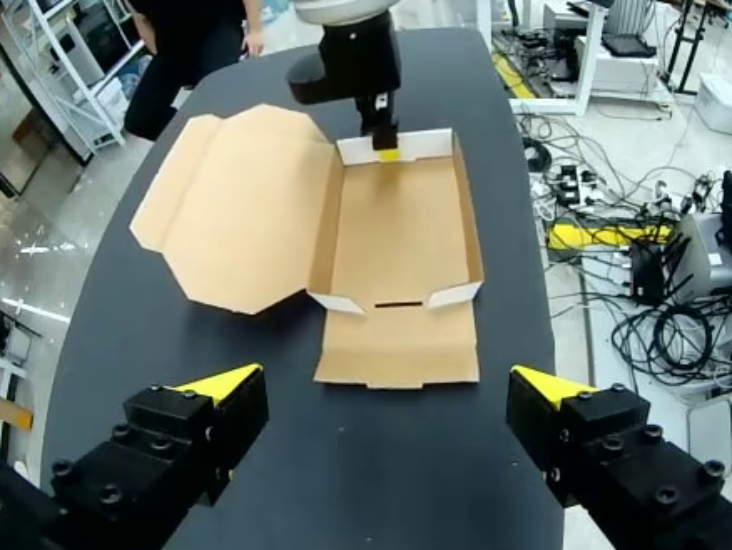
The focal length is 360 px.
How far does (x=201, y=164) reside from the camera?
34.7 cm

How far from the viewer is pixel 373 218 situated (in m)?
0.385

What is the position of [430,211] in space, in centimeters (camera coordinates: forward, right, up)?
(37.1, 6.9, 6.8)

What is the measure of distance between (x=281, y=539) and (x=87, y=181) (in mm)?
3270

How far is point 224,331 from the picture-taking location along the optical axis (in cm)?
36.1

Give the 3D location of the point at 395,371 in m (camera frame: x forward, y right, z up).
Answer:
(0.298, 0.024, -0.084)

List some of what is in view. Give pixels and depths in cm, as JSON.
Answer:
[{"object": "box", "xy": [396, 228], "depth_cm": 37.1}]

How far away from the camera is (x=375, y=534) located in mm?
237

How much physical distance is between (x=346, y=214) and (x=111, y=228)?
1.507 feet

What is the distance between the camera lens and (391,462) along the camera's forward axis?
0.265 m

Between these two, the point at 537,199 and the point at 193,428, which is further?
the point at 537,199

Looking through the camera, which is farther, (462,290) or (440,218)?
(440,218)

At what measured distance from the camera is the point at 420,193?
0.386 meters

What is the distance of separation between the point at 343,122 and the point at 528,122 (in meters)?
1.327

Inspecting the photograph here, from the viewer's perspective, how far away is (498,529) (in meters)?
0.216

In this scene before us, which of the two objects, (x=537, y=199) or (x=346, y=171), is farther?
(x=537, y=199)

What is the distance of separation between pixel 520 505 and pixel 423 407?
0.123 metres

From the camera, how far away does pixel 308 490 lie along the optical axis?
0.266 meters
